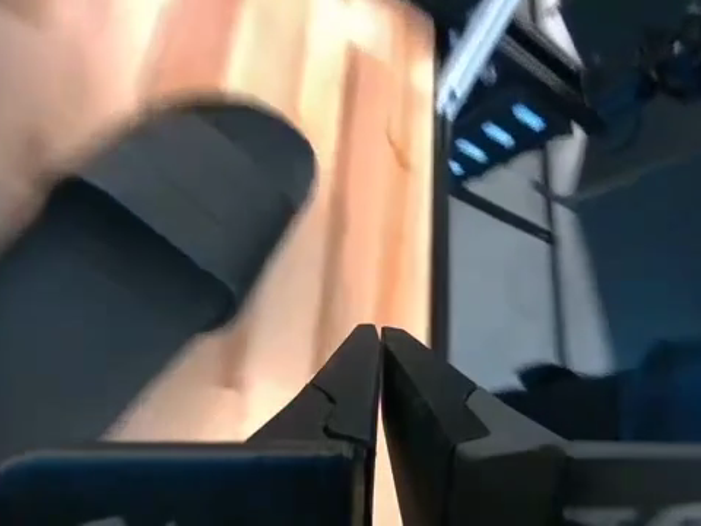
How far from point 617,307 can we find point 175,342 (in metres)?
2.548

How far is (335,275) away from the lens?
31.7 cm

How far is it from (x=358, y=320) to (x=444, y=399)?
0.816ft

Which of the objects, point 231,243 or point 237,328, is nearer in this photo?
point 231,243

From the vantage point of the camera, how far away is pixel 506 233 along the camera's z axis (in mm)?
1858

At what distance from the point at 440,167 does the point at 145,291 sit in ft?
0.922

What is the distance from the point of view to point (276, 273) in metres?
0.292

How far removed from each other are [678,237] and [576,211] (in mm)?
486

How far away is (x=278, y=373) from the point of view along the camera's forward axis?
0.902ft

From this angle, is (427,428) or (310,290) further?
(310,290)

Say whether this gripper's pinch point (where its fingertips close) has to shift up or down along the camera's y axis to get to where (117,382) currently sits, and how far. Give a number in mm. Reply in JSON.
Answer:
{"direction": "down", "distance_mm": 33}

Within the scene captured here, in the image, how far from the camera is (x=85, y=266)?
0.207 m

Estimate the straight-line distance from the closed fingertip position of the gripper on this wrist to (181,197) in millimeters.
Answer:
135

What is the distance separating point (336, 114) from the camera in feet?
1.175

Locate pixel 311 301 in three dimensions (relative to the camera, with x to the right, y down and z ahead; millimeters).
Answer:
(-25, 25, 301)

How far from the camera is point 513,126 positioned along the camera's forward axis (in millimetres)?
589

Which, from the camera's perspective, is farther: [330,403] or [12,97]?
[12,97]

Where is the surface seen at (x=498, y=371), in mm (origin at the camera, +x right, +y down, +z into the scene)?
(503, 370, 1610)

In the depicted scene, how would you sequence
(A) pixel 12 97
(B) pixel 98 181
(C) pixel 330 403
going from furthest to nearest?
(A) pixel 12 97
(B) pixel 98 181
(C) pixel 330 403

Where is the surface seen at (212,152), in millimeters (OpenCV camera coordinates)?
(-66, -52, 225)

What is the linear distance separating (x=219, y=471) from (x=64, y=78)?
0.282m

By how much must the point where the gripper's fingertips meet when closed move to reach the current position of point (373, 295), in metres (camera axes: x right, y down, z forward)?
(0.007, 0.003, 0.222)

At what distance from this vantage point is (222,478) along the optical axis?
3.5 cm

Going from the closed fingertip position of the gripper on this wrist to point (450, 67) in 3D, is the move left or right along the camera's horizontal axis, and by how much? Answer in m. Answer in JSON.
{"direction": "right", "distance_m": 0.083}

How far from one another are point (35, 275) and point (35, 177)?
58 mm

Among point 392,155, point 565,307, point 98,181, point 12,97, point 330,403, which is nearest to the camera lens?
point 330,403

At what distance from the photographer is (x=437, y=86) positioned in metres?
0.442
